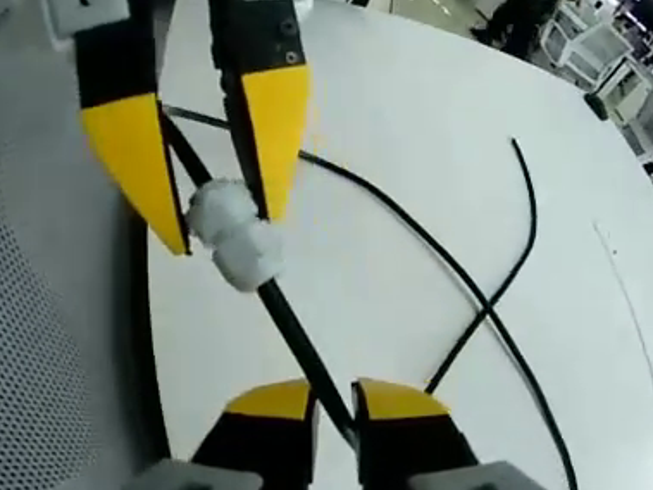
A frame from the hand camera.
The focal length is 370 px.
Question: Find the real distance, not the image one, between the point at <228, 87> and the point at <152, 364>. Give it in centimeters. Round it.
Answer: Estimated: 19 centimeters.

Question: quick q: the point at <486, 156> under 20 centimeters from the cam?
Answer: No

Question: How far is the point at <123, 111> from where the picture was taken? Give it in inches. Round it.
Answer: The point at <123, 111> sits about 3 inches away.

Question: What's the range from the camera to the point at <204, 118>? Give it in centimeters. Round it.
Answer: Somewhere near 30 centimeters.

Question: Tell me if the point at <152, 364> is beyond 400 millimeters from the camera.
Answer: No

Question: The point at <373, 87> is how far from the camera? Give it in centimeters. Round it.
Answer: It's roughly 40 centimeters from the lens.

